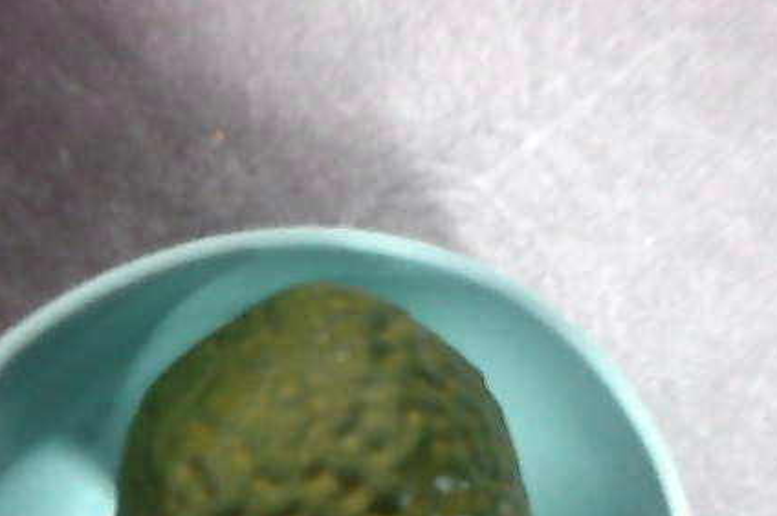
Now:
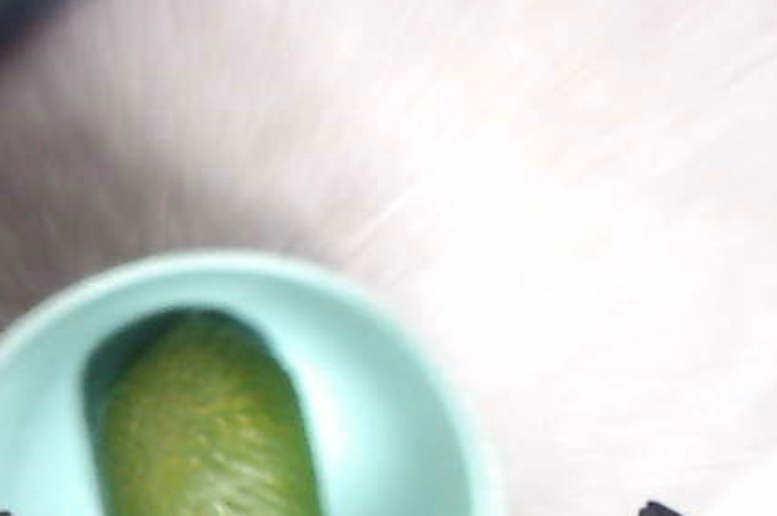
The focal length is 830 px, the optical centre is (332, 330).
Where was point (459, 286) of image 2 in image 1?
[610, 257]
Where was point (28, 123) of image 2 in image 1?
[33, 10]
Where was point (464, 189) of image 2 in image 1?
[627, 124]
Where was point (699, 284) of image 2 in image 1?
out of view
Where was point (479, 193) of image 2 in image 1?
[646, 129]
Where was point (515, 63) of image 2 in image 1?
out of view
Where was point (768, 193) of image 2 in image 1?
out of view
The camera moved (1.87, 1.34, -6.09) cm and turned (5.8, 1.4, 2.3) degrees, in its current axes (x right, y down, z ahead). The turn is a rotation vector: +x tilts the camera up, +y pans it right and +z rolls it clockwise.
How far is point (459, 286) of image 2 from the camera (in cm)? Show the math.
In image 1: (610, 257)
Lens distortion: small
Corrected for the turn = (610, 257) rotated by (-5.8, -1.4, -2.3) degrees = (585, 331)
Parallax in x = 585 − 459 = 126 px
Pixels from centre = 585 − 332 = 253 px
Depth = (focal length × move right − pixels from centre × move ahead) ÷ parallax = (830 × 1.87 − 253 × (-6.09)) ÷ 126 = (1552.1 − (-1540.77)) ÷ 126 = 3092.87 ÷ 126 = 24.5 cm
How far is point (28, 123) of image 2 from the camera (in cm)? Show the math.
In image 1: (33, 10)
Lens distortion: small
Corrected for the turn = (33, 10) rotated by (-5.8, -1.4, -2.3) degrees = (9, 113)
Parallax in x = 9 − 28 = -19 px
Pixels from centre = 9 − 332 = -323 px
Depth = (focal length × move right − pixels from centre × move ahead) ÷ parallax = (830 × 1.87 − (-323) × (-6.09)) ÷ (-19) = (1552.1 − 1967.07) ÷ (-19) = -414.97 ÷ (-19) = 21.8 cm
